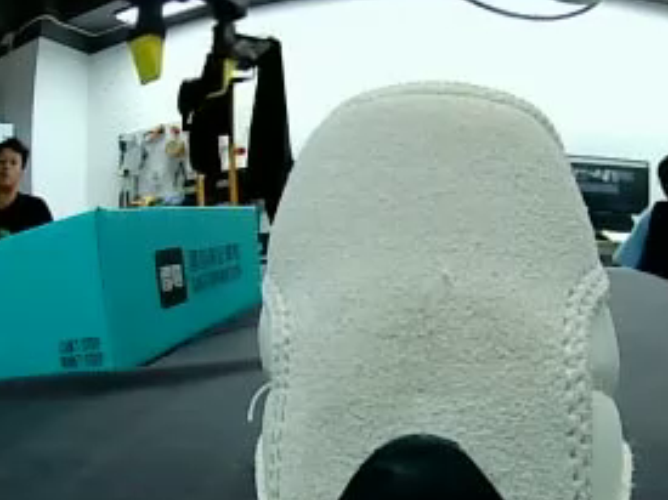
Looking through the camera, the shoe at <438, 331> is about 7.4cm away.
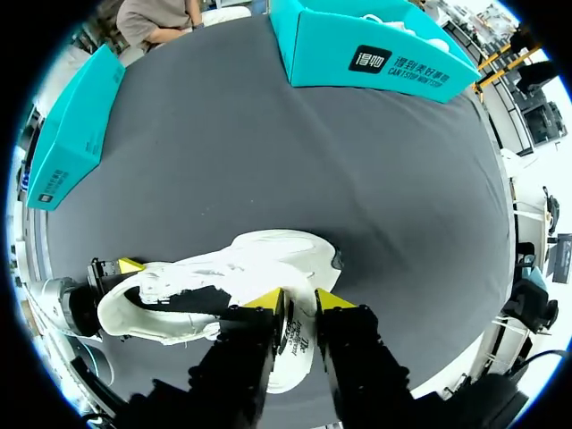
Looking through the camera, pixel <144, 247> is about 20.4cm away.
